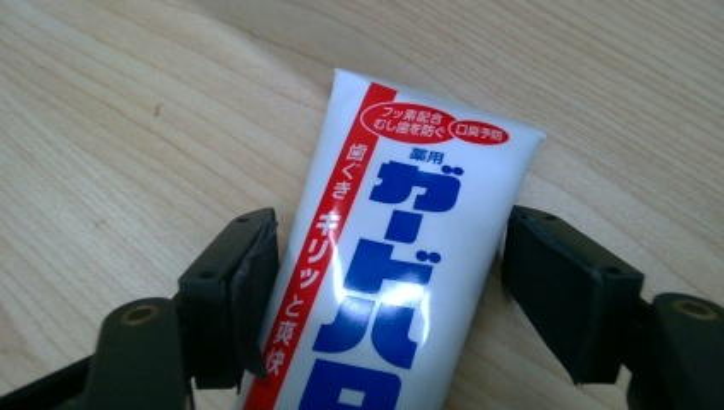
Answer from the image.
the spot at pixel (229, 84)/the white toothpaste tube at (402, 187) closer to camera: the white toothpaste tube at (402, 187)
spatial distance the white toothpaste tube at (402, 187) to the spot at pixel (340, 240): 2 centimetres
viewer distance to the spot at pixel (521, 217): 8 centimetres
camera-nearest of the spot at pixel (231, 248) and the spot at pixel (576, 166): the spot at pixel (231, 248)
sensor-to-spot at pixel (50, 248) distance: 11 centimetres
depth at the spot at pixel (105, 275): 11 centimetres
the spot at pixel (340, 240) z-depth: 9 centimetres
